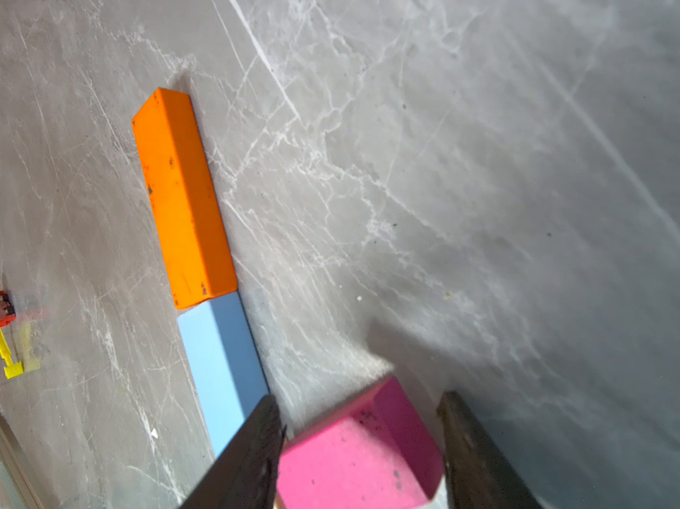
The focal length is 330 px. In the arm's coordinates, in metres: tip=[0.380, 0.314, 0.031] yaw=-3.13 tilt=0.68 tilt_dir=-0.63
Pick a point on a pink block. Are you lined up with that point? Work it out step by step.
Pink block: at (360, 469)
Where the gripper would land if it went straight down: (367, 410)
Gap right in the image: about -0.002 m
Gap up in the image: about -0.018 m
Image right, in the arm's axes = (cos(yaw), sin(yaw)) = (cos(-3.13), sin(-3.13)) = (-1.000, -0.012)
Image up, in the arm's axes = (-sin(yaw), cos(yaw)) = (0.012, -1.000)
Move = gap right * image right + gap up * image up = -0.002 * (-1.000, -0.012) + (-0.018) * (0.012, -1.000) = (0.002, 0.018) m
Target = tip + move = (0.380, 0.314) + (0.002, 0.018) = (0.382, 0.332) m
Length of the move = sqrt(0.002^2 + 0.018^2) = 0.018 m
Lined up (within 0.02 m)? 0.018 < 0.02, so yes
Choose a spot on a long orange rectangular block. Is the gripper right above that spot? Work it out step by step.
Long orange rectangular block: at (194, 243)
Where the gripper would land if it went straight down: (367, 410)
Gap right in the image: about -0.086 m
Gap up in the image: about 0.040 m
Image right, in the arm's axes = (cos(yaw), sin(yaw)) = (cos(-3.13), sin(-3.13)) = (-1.000, -0.012)
Image up, in the arm's axes = (-sin(yaw), cos(yaw)) = (0.012, -1.000)
Move = gap right * image right + gap up * image up = -0.086 * (-1.000, -0.012) + 0.040 * (0.012, -1.000) = (0.086, -0.039) m
Target = tip + move = (0.380, 0.314) + (0.086, -0.039) = (0.466, 0.275) m
Length of the move = sqrt(0.086^2 + (-0.039)^2) = 0.094 m
Lined up (within 0.02 m)? 0.094 >= 0.02, so no
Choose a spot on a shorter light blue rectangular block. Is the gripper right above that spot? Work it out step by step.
Shorter light blue rectangular block: at (226, 371)
Where the gripper would land if it went straight down: (367, 410)
Gap right in the image: about -0.066 m
Gap up in the image: about -0.007 m (as if seen from straight overhead; perspective puts the point's pixel above the landing spot)
Image right, in the arm's axes = (cos(yaw), sin(yaw)) = (cos(-3.13), sin(-3.13)) = (-1.000, -0.012)
Image up, in the arm's axes = (-sin(yaw), cos(yaw)) = (0.012, -1.000)
Move = gap right * image right + gap up * image up = -0.066 * (-1.000, -0.012) + (-0.007) * (0.012, -1.000) = (0.066, 0.008) m
Target = tip + move = (0.380, 0.314) + (0.066, 0.008) = (0.446, 0.322) m
Length of the move = sqrt(0.066^2 + 0.008^2) = 0.066 m
Lined up (within 0.02 m)? 0.066 >= 0.02, so no
